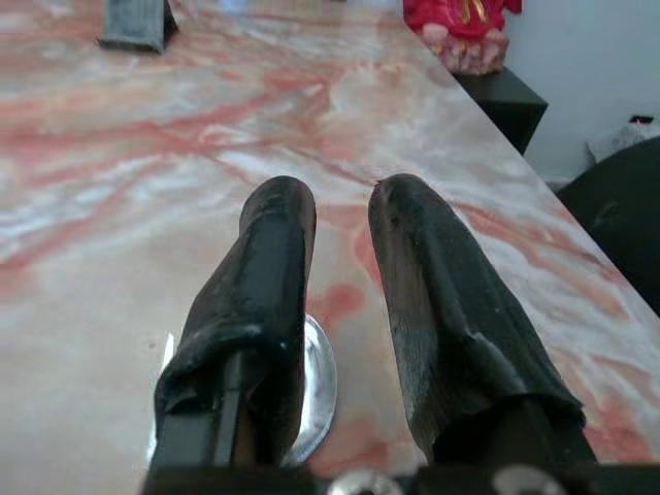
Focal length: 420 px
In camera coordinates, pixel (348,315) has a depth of 20.7 cm.
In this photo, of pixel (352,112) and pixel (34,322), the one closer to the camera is pixel (34,322).
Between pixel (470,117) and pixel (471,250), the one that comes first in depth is pixel (471,250).
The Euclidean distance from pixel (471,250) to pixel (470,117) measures 38.3 cm.
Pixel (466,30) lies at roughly 93.1 cm from the camera.
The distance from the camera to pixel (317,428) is 16.2 cm.
